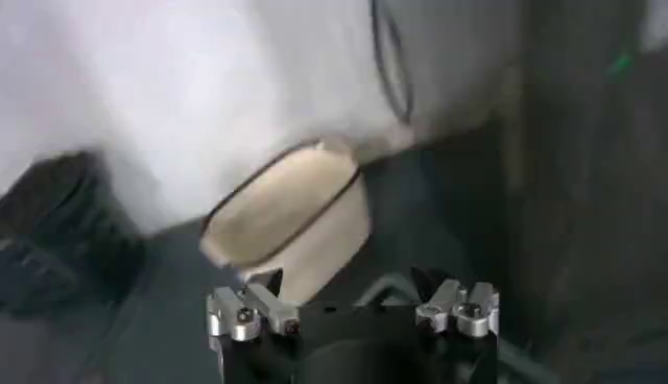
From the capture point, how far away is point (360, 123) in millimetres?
928

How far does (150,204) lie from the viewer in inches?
38.10

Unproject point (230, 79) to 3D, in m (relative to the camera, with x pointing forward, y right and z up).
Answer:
(0.816, -0.241, 0.268)

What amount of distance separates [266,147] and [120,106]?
1.168 ft

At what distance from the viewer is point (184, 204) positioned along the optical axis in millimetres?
983

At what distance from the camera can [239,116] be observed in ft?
2.847

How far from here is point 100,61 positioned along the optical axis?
2.462 feet

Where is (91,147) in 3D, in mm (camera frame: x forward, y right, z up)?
(854, -601, 112)

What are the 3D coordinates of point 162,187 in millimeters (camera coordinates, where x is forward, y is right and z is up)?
(945, -467, 14)

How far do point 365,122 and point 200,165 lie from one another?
46.0 centimetres

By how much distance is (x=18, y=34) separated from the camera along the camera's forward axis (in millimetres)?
698

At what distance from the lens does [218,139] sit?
2.929ft

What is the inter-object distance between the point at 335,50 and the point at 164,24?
1.235ft

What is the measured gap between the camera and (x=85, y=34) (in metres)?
0.719

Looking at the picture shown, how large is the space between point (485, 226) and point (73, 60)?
0.941 m

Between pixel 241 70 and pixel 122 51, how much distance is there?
25.4 cm

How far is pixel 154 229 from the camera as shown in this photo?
1.017 meters

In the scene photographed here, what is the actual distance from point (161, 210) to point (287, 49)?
0.574 meters
